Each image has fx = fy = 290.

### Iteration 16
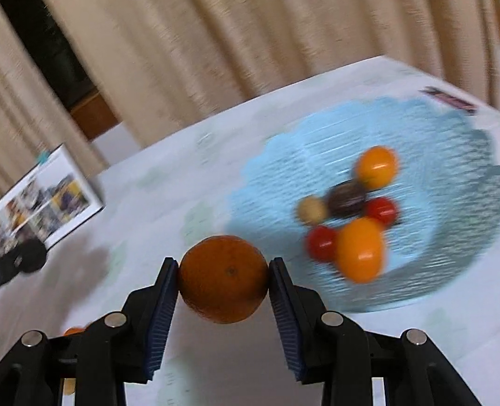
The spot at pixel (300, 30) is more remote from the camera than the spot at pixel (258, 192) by 0.315 meters.

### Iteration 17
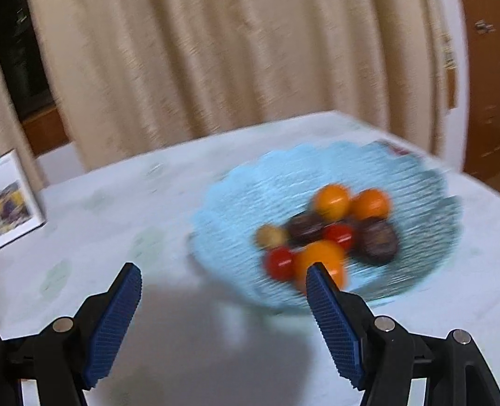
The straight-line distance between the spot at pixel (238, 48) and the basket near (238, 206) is 0.530 meters.
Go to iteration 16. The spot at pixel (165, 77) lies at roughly 0.638 meters from the camera.

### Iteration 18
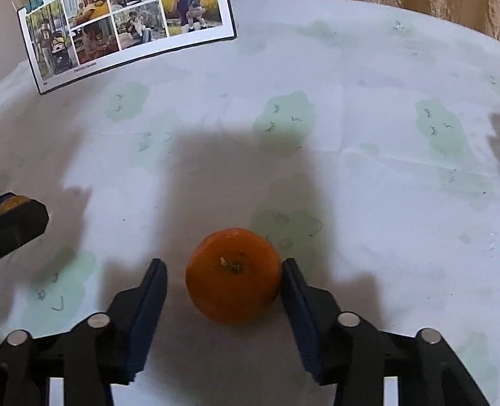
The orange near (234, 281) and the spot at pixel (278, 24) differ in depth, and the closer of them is the orange near (234, 281).
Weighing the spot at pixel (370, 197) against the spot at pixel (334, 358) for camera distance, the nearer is the spot at pixel (334, 358).

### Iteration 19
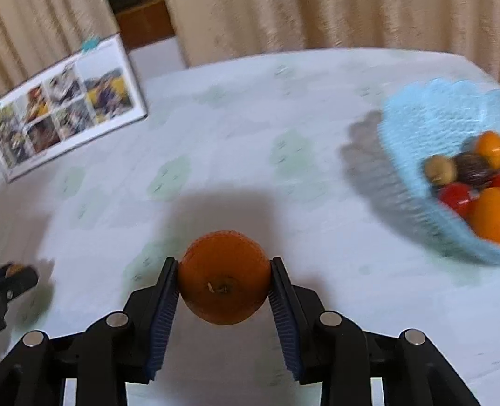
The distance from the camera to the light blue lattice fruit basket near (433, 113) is 0.224 meters.
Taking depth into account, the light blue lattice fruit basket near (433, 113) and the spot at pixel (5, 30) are 0.994 meters apart.
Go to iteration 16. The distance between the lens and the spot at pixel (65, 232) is 0.452 meters.
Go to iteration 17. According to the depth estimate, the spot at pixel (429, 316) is 0.161 meters from the camera.
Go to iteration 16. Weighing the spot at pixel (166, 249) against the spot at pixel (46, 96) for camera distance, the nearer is the spot at pixel (166, 249).
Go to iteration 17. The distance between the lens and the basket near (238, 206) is 0.274 meters.
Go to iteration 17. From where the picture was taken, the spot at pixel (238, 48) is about 0.637 meters away.
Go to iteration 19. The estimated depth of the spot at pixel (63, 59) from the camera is 0.333 meters.
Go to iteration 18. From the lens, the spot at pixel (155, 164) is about 0.182 meters away.
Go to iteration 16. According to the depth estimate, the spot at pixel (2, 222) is 0.409 meters from the camera.
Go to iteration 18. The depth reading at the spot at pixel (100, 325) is 0.069 meters.
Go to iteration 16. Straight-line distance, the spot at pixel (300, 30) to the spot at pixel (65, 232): 0.655 meters.
